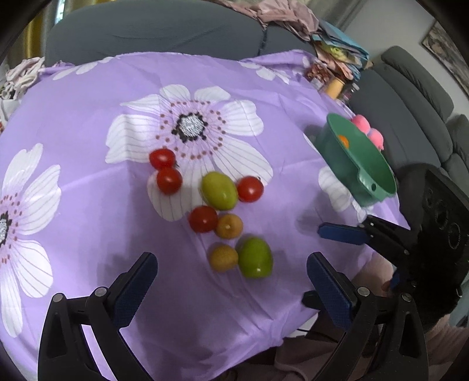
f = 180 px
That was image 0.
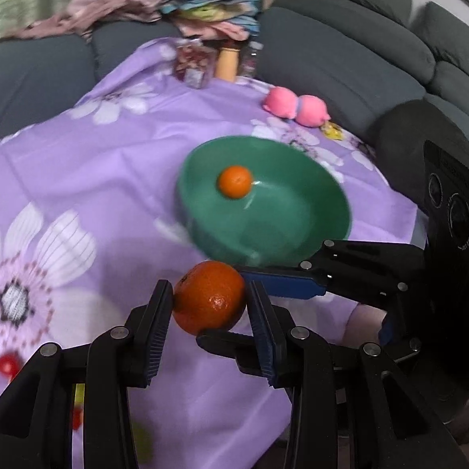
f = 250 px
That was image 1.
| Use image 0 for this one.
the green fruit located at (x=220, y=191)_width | 4 cm |
